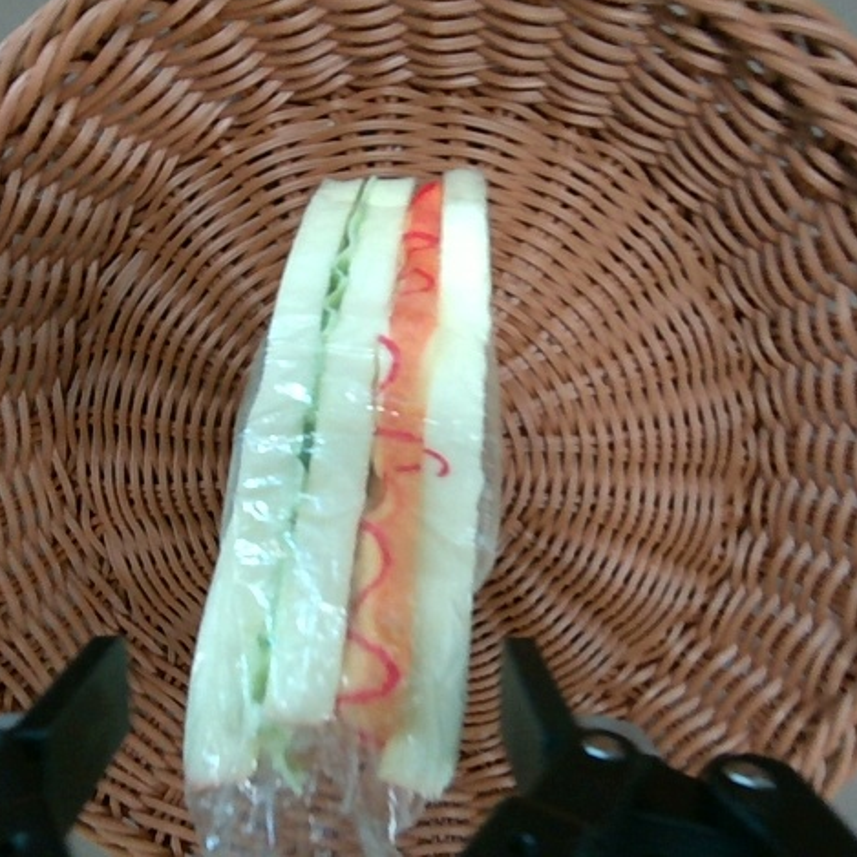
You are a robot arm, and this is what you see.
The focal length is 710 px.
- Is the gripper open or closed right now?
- Open
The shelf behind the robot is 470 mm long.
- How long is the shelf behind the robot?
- 470 mm
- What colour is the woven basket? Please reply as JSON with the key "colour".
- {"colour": "brown"}
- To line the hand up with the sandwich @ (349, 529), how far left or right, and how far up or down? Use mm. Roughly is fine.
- right 8 mm, up 37 mm
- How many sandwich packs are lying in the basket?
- One
